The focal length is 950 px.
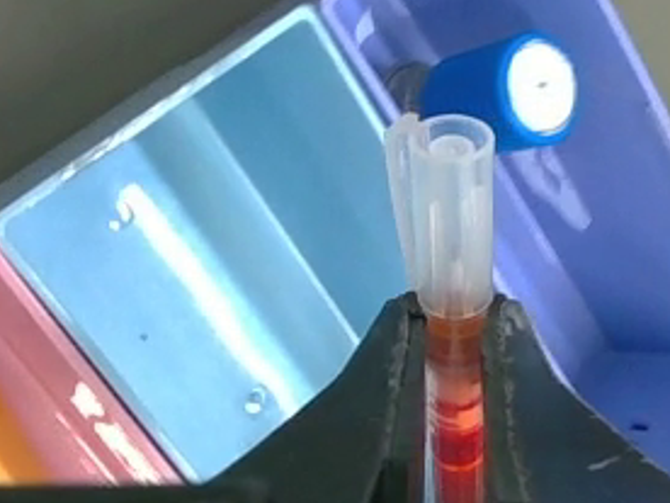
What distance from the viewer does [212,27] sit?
0.252m

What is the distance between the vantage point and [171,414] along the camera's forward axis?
9.62 inches

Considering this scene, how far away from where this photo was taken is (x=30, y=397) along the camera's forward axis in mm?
223

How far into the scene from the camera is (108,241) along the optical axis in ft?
0.775

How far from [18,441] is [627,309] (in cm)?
18.3

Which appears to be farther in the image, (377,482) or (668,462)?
(668,462)

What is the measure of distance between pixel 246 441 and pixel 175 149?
77mm

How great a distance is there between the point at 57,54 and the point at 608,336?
0.631 ft

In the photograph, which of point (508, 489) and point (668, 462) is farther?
point (668, 462)

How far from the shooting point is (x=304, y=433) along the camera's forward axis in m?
0.095

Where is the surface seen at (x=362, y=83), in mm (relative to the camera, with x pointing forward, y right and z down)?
(191, 6, -34)

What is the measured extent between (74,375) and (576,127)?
0.146 metres

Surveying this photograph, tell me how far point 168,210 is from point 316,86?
62 millimetres

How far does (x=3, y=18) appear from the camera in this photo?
22.8 cm

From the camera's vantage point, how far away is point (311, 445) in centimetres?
9.2

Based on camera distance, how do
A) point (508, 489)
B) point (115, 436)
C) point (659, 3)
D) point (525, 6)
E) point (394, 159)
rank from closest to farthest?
point (508, 489) → point (394, 159) → point (115, 436) → point (525, 6) → point (659, 3)

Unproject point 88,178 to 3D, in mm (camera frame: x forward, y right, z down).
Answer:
(234, -58, -18)

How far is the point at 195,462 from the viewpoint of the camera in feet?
0.813

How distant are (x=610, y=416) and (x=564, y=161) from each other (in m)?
0.081

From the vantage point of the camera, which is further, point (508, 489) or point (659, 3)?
point (659, 3)

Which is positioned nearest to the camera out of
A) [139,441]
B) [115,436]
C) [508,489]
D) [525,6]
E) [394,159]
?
[508,489]

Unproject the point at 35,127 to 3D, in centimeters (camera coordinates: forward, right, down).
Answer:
(23.2, -7.0, -2.9)

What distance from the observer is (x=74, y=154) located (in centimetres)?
18.2
